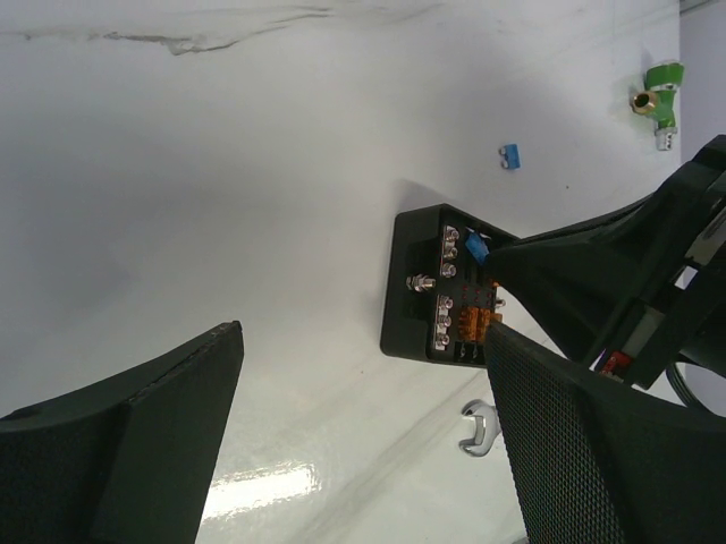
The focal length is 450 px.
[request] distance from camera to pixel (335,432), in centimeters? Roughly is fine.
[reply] The depth is 23 centimeters.
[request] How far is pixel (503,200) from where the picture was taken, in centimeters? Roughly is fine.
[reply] Looks like 33 centimeters.
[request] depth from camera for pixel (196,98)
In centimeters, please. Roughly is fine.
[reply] The depth is 19 centimeters.
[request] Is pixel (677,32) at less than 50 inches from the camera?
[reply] yes
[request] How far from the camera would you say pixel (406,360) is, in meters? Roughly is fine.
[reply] It's about 0.26 meters away.
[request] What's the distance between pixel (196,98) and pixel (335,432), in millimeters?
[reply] Looks like 170 millimeters.
